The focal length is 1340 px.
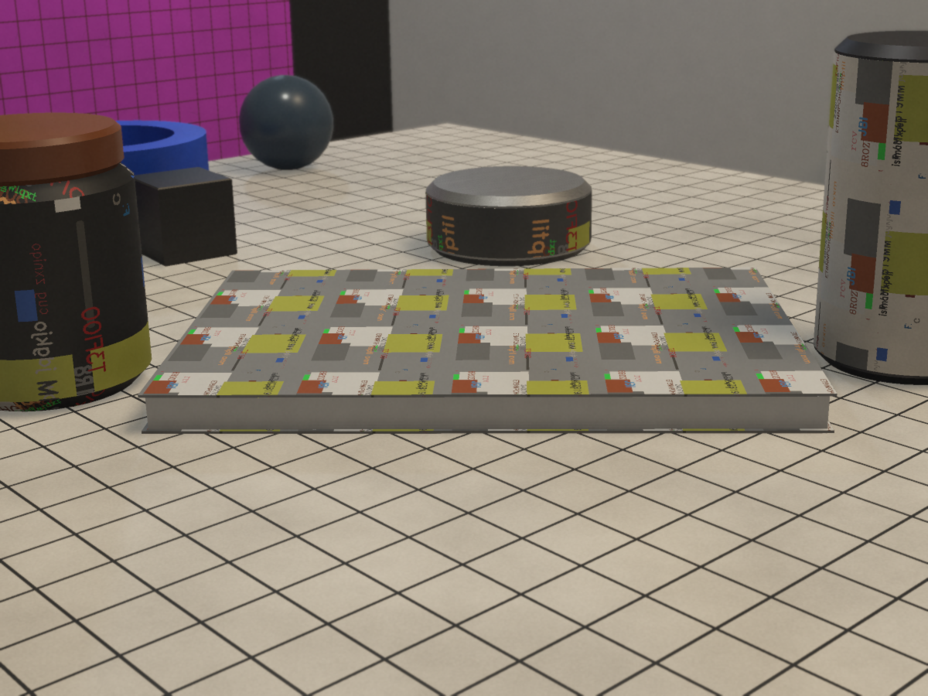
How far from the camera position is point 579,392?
17.76 inches

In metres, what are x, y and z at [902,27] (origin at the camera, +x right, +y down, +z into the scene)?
(1.058, -0.774, 3.238)

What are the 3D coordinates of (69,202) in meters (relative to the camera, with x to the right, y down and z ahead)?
(-0.135, -0.050, 0.460)

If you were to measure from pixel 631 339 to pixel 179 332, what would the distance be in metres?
0.194

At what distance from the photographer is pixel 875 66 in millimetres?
464

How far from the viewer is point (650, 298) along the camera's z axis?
0.555m

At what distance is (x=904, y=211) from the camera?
1.545ft

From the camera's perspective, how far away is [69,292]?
468 mm

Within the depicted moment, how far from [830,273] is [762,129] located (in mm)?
3106

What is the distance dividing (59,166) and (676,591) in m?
0.254

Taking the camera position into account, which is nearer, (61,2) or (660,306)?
(660,306)

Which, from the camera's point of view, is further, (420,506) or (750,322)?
(750,322)

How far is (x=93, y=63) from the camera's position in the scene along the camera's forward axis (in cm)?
110.7

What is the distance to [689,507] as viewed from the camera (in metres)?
0.398

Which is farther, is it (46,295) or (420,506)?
(46,295)

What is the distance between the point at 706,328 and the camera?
515 millimetres

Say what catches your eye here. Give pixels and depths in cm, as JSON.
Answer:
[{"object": "cube", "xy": [185, 216], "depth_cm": 66.8}, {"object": "book", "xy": [490, 355], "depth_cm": 48.9}]

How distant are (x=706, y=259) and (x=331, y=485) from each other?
309 millimetres
